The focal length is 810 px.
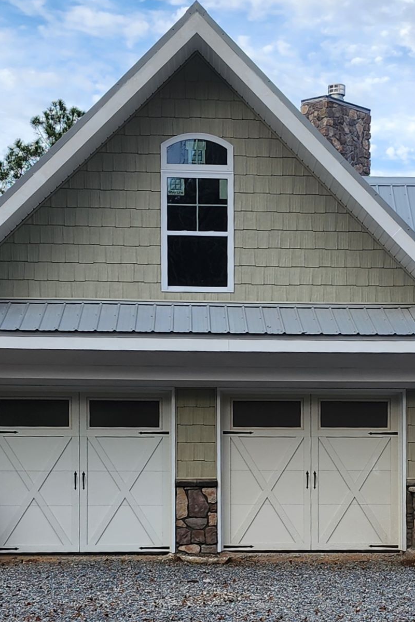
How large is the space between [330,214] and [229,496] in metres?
3.61

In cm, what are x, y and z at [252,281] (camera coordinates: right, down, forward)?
(54, -35, 970)

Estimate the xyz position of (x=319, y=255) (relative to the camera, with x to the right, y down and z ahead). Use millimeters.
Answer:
(1341, -670, 9789)

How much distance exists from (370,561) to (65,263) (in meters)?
5.05

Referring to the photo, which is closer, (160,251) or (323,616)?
(323,616)

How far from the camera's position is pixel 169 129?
967 cm

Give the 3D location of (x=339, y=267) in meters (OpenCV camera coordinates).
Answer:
(1.58, -0.52, 9.81)

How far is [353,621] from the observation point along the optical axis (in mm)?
6948

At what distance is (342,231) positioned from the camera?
981 cm

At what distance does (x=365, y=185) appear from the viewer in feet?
30.1

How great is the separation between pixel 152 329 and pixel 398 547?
4048 millimetres

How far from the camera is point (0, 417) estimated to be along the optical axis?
9761 mm

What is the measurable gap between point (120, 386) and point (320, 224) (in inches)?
122

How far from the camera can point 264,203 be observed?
32.0 ft

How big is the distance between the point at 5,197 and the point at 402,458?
18.3ft

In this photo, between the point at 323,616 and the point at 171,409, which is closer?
the point at 323,616

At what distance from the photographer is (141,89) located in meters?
9.16

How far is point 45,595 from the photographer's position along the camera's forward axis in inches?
304

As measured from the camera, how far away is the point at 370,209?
9.24m

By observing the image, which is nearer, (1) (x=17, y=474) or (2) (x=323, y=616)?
(2) (x=323, y=616)

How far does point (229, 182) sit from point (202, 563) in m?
4.51
